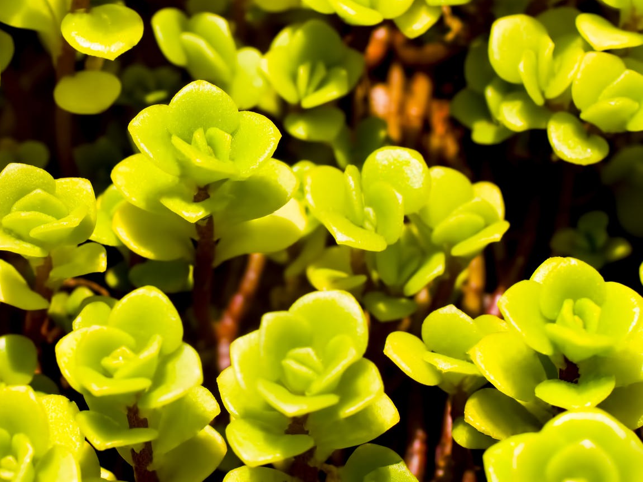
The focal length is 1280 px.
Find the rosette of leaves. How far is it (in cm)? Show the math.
Location: (204, 180)
Opposite edges: (124, 159), (300, 209)
Span in pixels = sqrt((300 - 124)^2 + (209 - 159)^2) = 183 px
Physical span: about 1.6 cm
Distance = focal length * physical span / span in pixels = 1280 * 1.6 / 183 = 11.2 cm
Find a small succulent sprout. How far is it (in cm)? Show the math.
Location: (141, 385)
Opposite edges: (93, 303), (197, 477)
Span in pixels = sqrt((197 - 93)^2 + (477 - 303)^2) = 203 px
Physical span: about 1.7 cm
Distance = focal length * physical span / span in pixels = 1280 * 1.7 / 203 = 10.7 cm
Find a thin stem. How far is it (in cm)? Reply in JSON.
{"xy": [65, 72], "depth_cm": 12.8}
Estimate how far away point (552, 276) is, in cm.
10.7
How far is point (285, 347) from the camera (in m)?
0.105
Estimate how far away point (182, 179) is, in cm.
11.0
